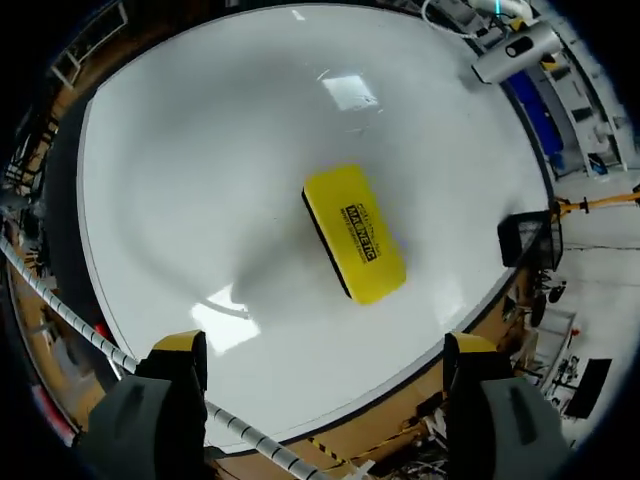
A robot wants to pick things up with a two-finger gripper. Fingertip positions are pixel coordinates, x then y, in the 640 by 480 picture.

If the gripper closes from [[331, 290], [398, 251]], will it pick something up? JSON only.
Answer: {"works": true}

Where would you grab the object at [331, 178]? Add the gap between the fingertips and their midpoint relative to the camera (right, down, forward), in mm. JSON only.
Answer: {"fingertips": [[306, 262], [385, 206]], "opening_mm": 88, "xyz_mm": [20, -11, 178]}

